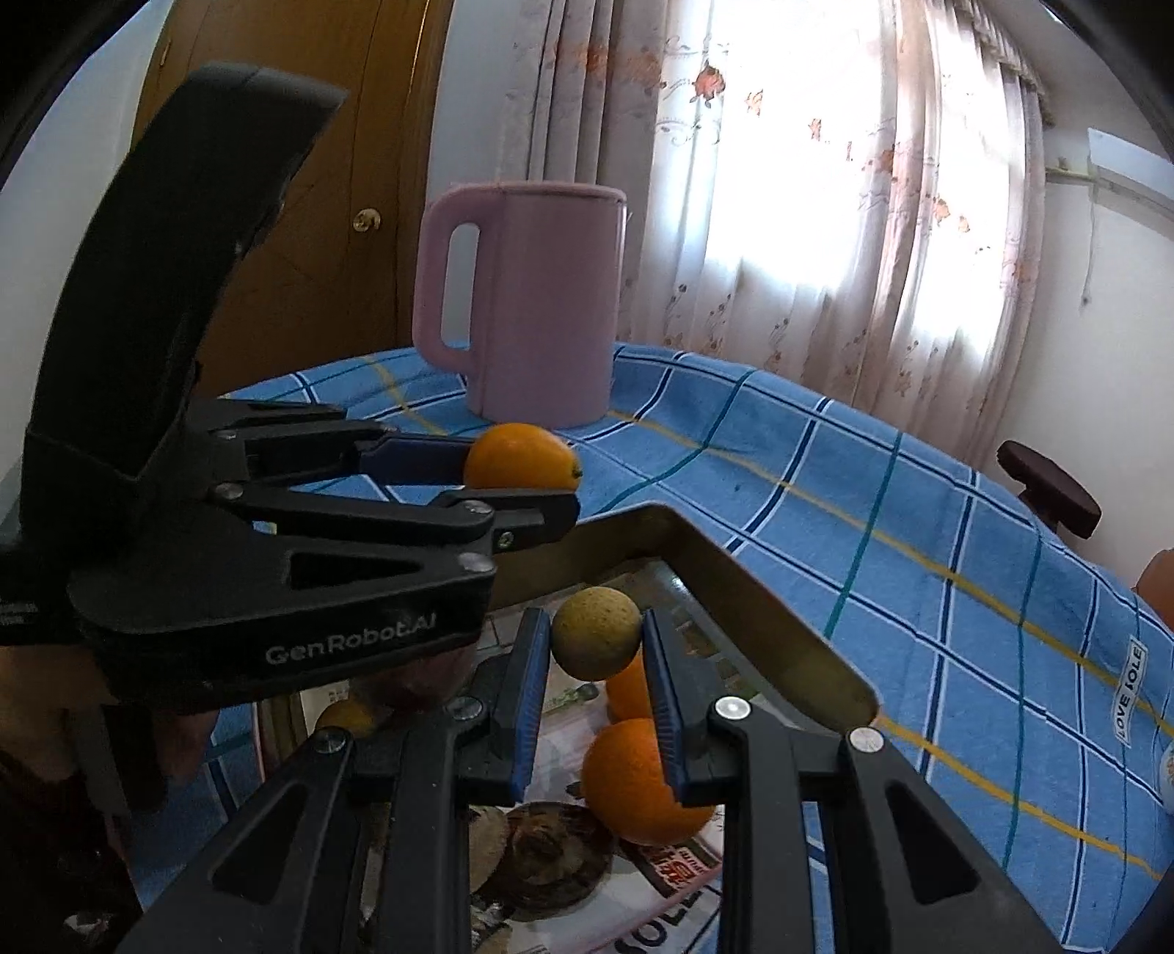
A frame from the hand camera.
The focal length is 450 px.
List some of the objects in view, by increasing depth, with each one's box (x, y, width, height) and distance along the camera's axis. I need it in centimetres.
orange fruit: [580, 718, 133, 127]; 11.4 cm
orange fruit: [315, 698, 61, 40]; 12.8 cm
orange fruit: [464, 423, 119, 67]; 14.7 cm
orange fruit: [605, 649, 47, 73]; 15.6 cm
pink plastic pitcher: [413, 182, 214, 246]; 32.8 cm

